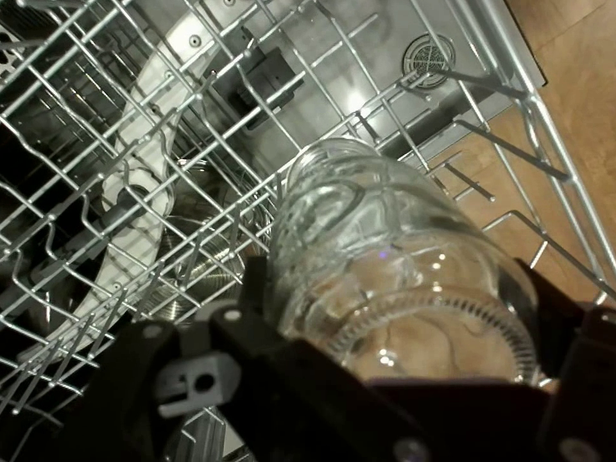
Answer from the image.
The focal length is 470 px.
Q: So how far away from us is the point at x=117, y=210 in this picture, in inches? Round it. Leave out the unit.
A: 15
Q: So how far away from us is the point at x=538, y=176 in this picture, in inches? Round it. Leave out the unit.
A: 41
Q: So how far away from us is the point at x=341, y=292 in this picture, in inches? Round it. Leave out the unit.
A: 5
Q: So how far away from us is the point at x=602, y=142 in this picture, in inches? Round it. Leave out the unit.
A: 40
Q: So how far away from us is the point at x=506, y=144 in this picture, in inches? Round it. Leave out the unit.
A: 12
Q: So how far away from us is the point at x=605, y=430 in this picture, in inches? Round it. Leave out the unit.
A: 3
